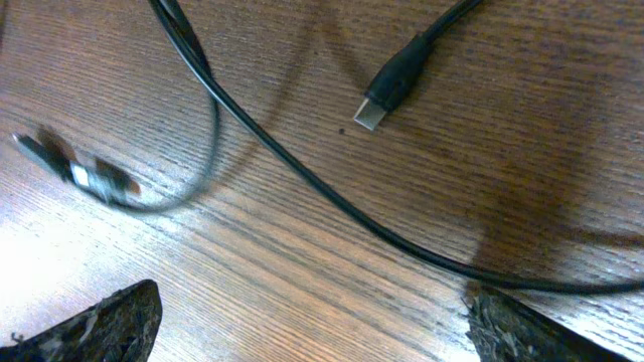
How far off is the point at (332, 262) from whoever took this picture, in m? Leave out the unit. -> 0.119
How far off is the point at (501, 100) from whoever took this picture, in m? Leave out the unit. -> 0.087
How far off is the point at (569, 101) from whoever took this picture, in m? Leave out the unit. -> 0.081
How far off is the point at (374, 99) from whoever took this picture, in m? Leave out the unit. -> 0.096
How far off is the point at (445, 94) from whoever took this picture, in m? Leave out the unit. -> 0.092
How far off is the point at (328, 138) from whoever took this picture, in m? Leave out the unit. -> 0.110
